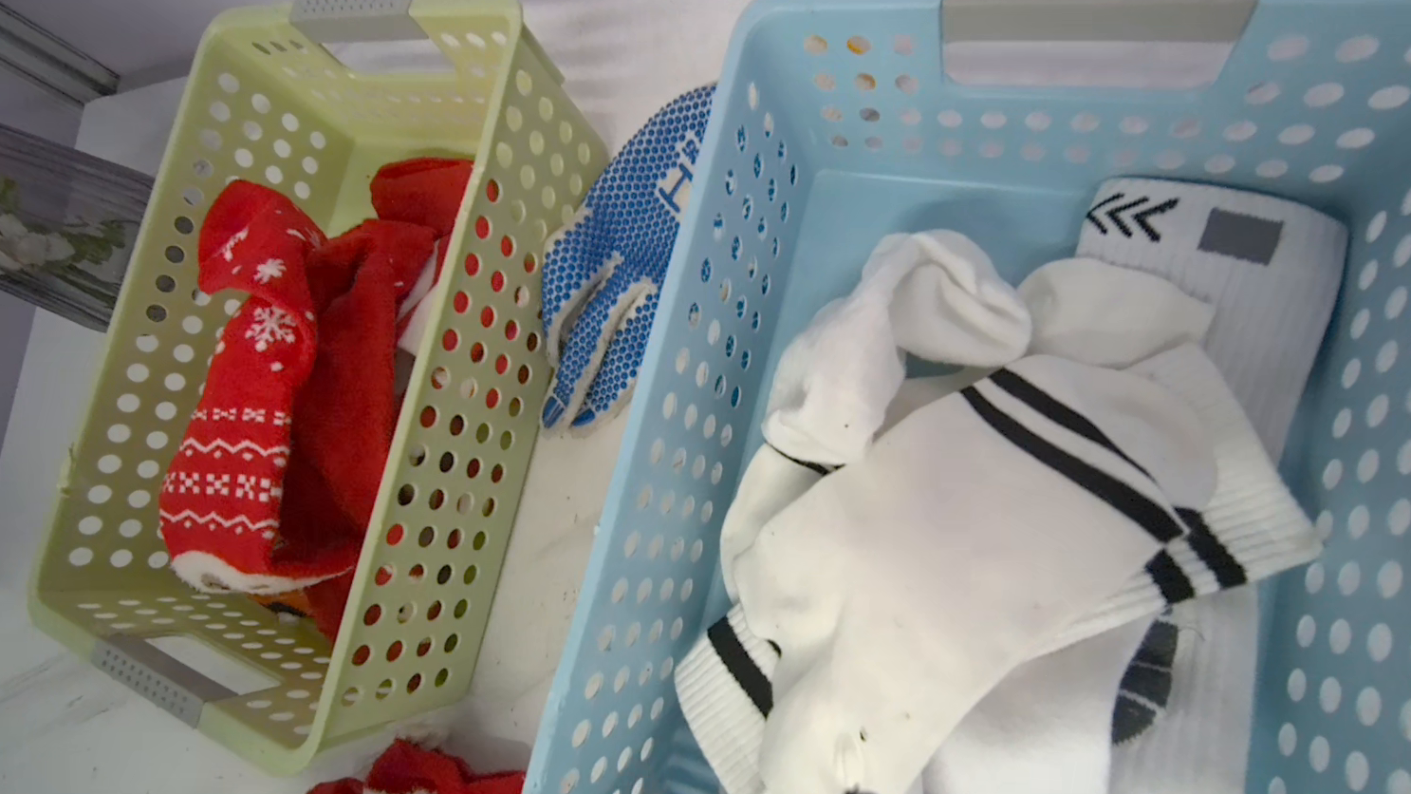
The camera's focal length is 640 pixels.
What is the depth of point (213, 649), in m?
0.30
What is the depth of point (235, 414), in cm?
25.6
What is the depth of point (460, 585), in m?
0.28
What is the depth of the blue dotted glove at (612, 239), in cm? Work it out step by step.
Actual span ≈ 14.3 cm
Edge pixels: (559, 426), (647, 122)
Apparent span = sqrt((647 - 559)^2 + (426 - 122)^2) = 316 px
Depth = focal length * actual span / apparent span = 640 * 14.3 / 316 = 29.0 cm
